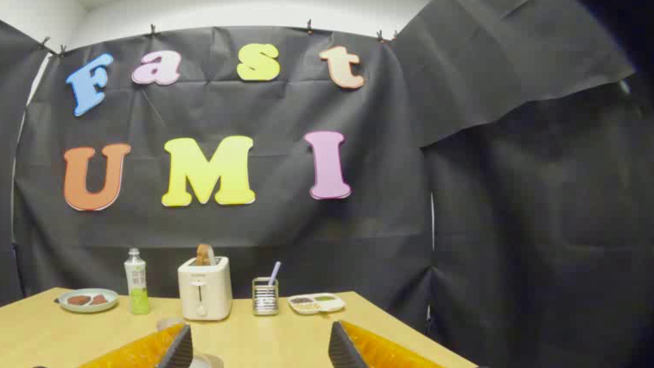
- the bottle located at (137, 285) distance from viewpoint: 56.4 centimeters
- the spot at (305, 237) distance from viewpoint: 97.2 centimeters
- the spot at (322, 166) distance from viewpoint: 104.8 centimeters
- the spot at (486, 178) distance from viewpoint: 81.6 centimeters
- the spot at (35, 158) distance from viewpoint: 70.1 centimeters
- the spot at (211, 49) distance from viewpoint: 107.5 centimeters
